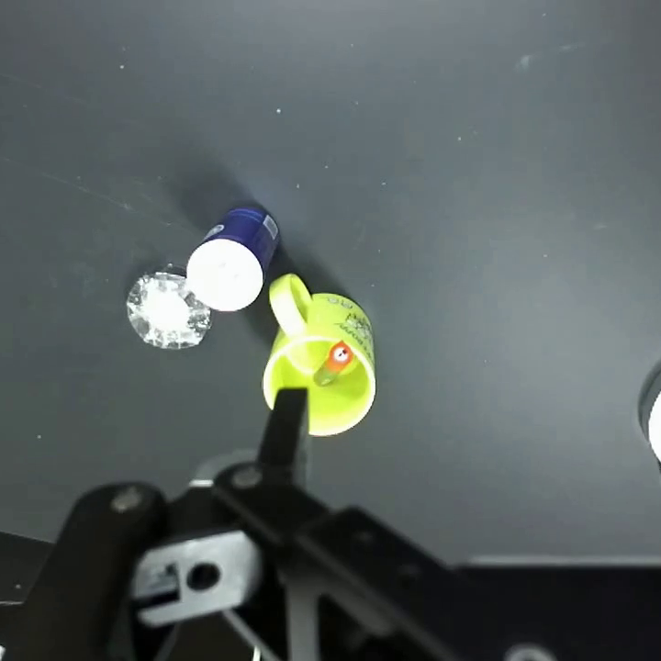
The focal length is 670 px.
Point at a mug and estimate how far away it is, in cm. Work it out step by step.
Location: (334, 316)
Edges: (315, 436), (325, 293)
Span in the image = sqrt((325 - 315)^2 + (436 - 293)^2) = 143 px
Real span: about 12.2 cm
Distance = focal length * real span / span in the image = 670 * 12.2 / 143 = 57.2 cm
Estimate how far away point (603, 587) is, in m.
0.091
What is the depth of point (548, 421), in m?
0.650
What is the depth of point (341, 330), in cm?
52.4
